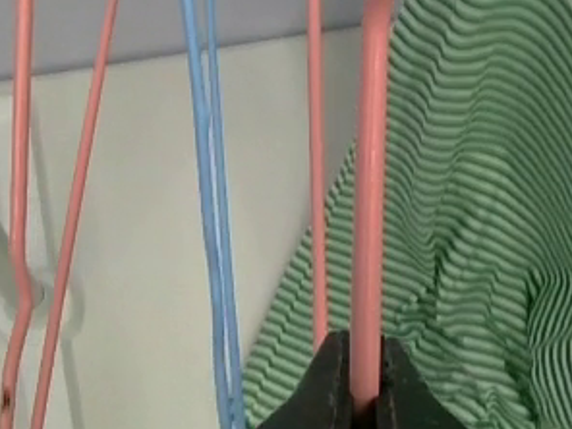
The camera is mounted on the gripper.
Q1. Not the pixel distance, the real one: how far is the point at (406, 70) from the point at (37, 142), in centimetres? Format: JSON
A1. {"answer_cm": 32.5}

Q2. Which of these is closer to the viewer: the point at (406, 70) or the point at (51, 290)? Format: JSON
A2. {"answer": "point at (406, 70)"}

Q3. Does the camera see the point at (80, 387) from a shorter distance than the point at (221, 93)? Format: JSON
A3. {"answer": true}

Q4. i need the depth for the point at (559, 422)
Use centimetres. Format: JSON
A4. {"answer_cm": 49.1}

Q5. Find the distance between the point at (163, 120) and the camera. Use centimetres. Format: JSON
A5. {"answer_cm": 66.8}

